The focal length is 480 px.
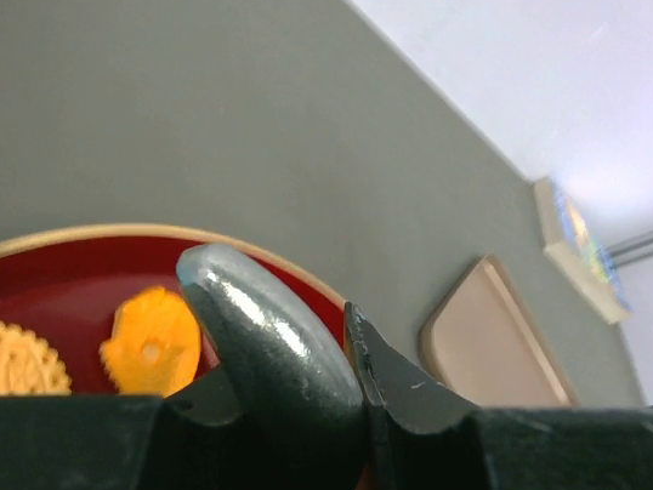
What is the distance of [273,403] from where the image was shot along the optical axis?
0.064 metres

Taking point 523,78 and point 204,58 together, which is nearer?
point 204,58

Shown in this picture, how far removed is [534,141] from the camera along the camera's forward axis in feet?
2.086

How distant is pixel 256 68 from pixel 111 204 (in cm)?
16.3

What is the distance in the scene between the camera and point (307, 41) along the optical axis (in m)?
0.389

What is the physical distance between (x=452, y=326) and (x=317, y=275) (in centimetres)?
14.2

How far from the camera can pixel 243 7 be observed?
1.120 feet

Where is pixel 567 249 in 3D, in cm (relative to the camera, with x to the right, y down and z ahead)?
(30.9, 0.6, 61.3)

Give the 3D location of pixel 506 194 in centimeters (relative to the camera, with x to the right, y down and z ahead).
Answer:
(22.4, -6.2, 59.5)

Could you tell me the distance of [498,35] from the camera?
0.516m

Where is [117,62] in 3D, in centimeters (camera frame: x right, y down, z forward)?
(-10.6, -9.2, 23.8)

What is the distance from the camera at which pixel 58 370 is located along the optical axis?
0.493 feet

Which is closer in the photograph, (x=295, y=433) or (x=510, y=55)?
(x=295, y=433)

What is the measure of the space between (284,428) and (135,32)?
257 millimetres

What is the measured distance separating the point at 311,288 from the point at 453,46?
0.407 metres

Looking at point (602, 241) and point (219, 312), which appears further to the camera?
point (602, 241)

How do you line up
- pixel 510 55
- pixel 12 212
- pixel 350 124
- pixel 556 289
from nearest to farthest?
pixel 12 212
pixel 350 124
pixel 510 55
pixel 556 289

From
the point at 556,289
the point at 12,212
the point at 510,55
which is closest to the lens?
the point at 12,212

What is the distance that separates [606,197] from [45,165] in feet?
2.476

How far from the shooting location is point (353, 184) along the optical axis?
35.0 cm

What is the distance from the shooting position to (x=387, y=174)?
0.395 metres

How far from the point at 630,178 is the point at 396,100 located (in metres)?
0.430

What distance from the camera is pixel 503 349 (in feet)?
1.372
